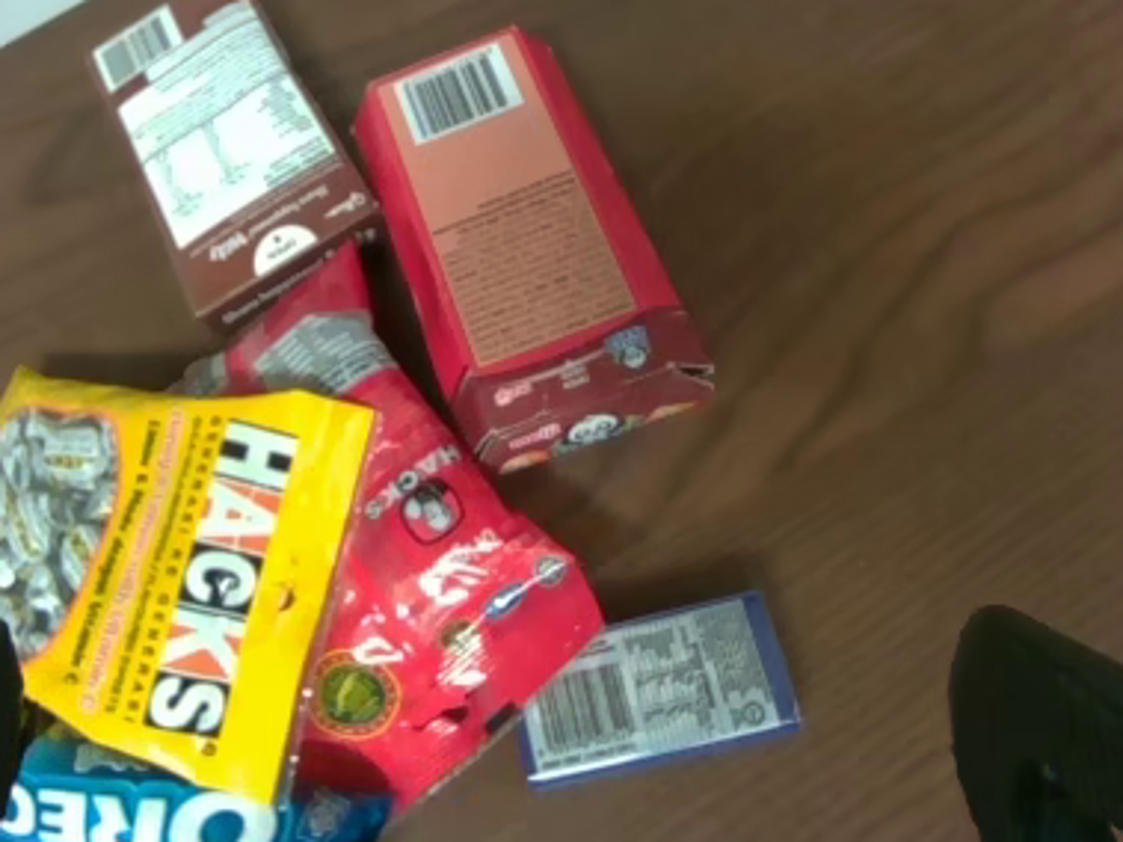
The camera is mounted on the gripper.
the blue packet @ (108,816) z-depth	26.6 cm.
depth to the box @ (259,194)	35.6 cm.
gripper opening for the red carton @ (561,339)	7.9 cm.
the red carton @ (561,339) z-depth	29.3 cm.
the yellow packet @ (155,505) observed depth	28.9 cm.
